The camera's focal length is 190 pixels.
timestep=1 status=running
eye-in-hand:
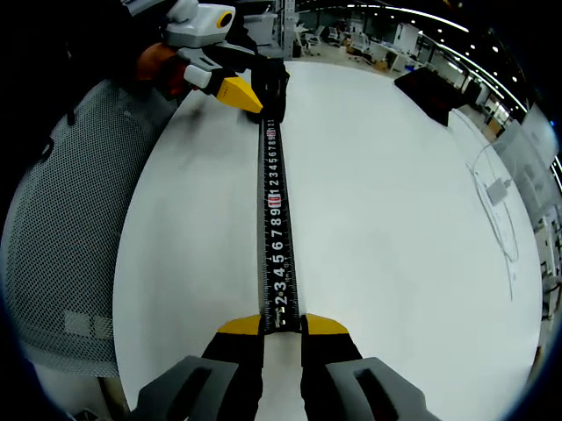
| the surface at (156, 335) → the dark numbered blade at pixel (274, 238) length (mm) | 136 |
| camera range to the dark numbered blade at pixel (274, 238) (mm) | 126 |
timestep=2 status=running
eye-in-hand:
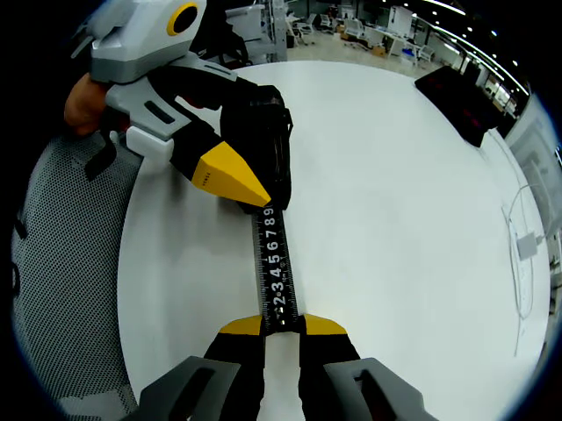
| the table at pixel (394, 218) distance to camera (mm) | 153 |
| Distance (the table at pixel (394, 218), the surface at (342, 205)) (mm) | 54 |
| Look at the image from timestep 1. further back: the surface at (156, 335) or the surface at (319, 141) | surface at (319, 141) |
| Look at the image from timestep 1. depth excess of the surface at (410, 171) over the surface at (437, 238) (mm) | 40 |
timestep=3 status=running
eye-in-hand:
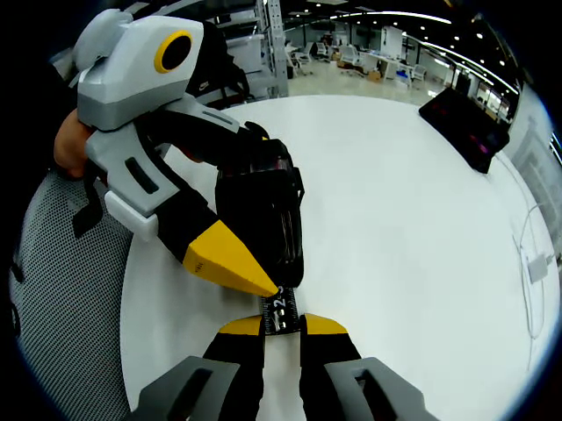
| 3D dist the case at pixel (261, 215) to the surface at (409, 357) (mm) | 167 |
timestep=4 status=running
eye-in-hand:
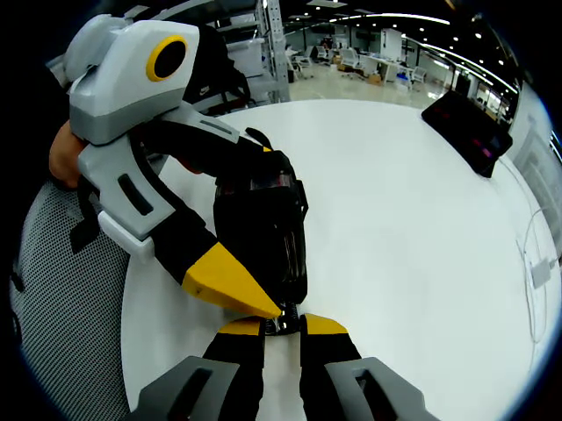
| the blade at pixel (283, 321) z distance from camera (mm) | 108 |
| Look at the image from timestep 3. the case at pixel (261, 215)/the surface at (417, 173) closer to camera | case at pixel (261, 215) |
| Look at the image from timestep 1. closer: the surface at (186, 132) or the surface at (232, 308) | surface at (232, 308) |
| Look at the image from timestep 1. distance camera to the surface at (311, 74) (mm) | 322 |
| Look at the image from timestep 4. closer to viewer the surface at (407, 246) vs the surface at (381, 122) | surface at (407, 246) |
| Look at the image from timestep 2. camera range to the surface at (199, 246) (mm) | 152 |
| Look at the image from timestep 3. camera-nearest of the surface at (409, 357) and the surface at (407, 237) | surface at (409, 357) |
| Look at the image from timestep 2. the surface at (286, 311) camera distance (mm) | 107 |
